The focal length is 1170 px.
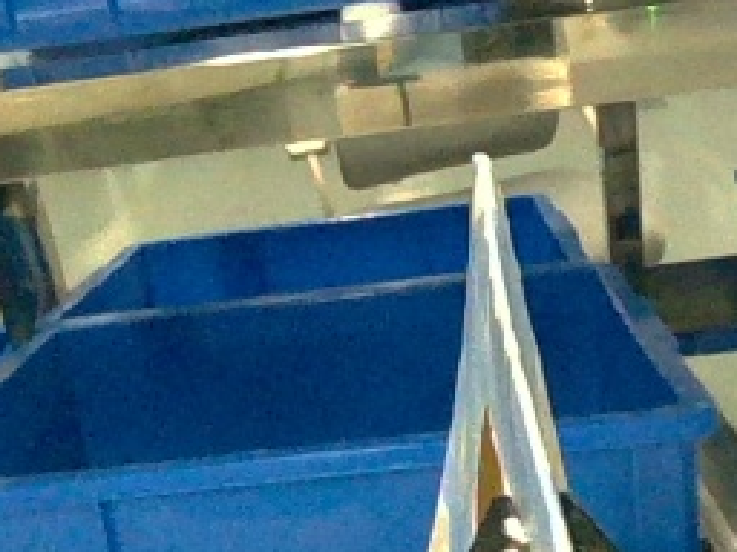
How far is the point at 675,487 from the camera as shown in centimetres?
61.9

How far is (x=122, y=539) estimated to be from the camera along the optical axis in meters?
0.634

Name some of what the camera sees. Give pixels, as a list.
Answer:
- flower gift bag (490, 429)

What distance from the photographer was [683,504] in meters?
0.623

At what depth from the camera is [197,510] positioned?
627mm

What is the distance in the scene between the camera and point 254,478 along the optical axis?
612mm

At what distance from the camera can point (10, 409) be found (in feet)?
2.754

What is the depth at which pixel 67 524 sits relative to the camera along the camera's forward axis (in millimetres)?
632
